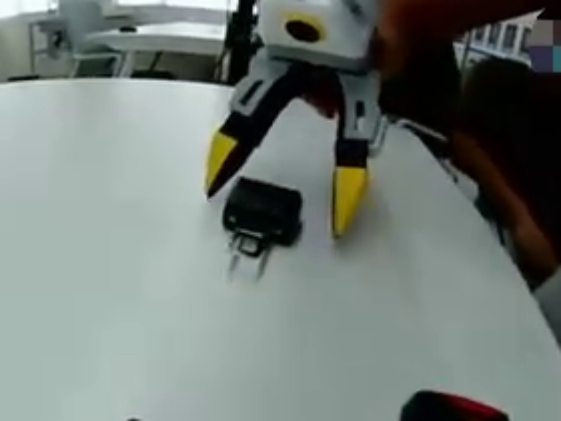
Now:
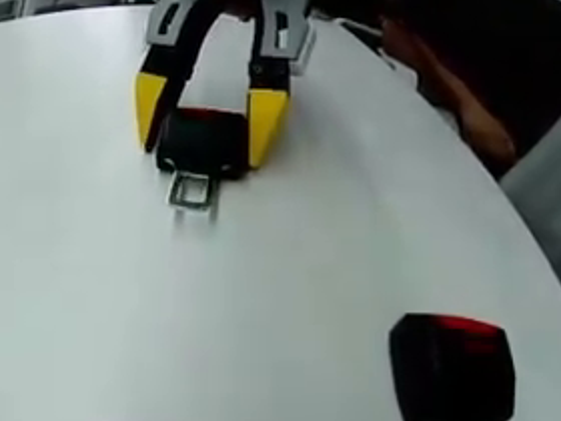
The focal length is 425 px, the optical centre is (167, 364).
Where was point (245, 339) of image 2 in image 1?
[269, 391]
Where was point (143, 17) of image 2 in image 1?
[230, 93]
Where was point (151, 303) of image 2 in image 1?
[192, 347]
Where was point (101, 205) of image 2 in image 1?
[164, 258]
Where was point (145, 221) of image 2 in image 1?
[200, 270]
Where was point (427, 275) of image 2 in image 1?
[448, 362]
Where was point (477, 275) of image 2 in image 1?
[497, 368]
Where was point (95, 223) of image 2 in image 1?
[156, 272]
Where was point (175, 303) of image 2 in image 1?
[213, 351]
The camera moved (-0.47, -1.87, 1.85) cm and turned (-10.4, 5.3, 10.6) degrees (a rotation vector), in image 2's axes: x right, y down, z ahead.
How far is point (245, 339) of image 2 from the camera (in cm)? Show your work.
Match in image 1: (269, 391)
Lens distortion: small
With the camera's turn undone = (269, 391) rotated by (10.4, -5.3, -10.6) degrees = (225, 299)
Parallax in y = 299 - 339 = -40 px
Pixels from centre = 299 - 364 = -65 px
Depth = (focal length * move down - pixels from centre * move ahead) / parallax = (425 * (-1.87) - (-65) * 1.85) / (-40) = (-794.75 - (-120.25)) / (-40) = -674.5 / (-40) = 16.9 cm
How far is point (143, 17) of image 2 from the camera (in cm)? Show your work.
Match in image 1: (230, 93)
Lens distortion: too large to triangulate
Depth by eye ~ 44.8 cm
